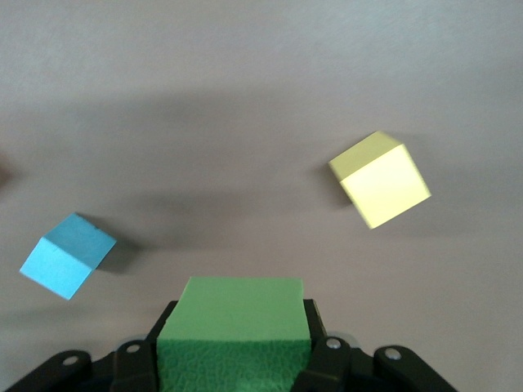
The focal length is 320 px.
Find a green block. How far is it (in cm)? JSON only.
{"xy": [234, 335], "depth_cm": 11.6}
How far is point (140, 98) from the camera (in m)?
0.324
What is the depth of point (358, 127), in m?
0.326
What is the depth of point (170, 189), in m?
0.362
